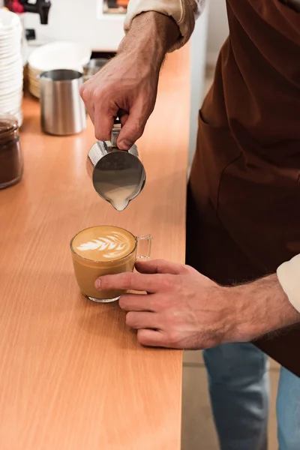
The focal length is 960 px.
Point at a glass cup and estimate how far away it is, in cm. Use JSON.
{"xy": [105, 266], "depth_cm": 127.2}
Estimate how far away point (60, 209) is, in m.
1.52
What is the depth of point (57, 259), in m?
1.38
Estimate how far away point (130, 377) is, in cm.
117.6
